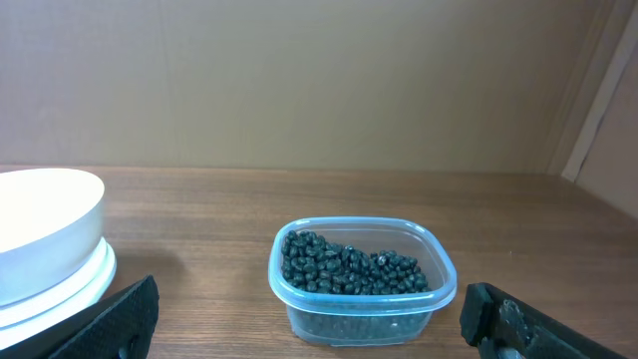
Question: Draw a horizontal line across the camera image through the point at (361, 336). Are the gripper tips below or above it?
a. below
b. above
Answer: b

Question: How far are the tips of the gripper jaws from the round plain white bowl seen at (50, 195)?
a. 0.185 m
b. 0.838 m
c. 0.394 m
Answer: c

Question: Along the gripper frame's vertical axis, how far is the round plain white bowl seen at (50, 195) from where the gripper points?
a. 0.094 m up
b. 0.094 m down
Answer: b

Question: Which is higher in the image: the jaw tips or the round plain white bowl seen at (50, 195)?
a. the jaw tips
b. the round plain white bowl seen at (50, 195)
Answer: b

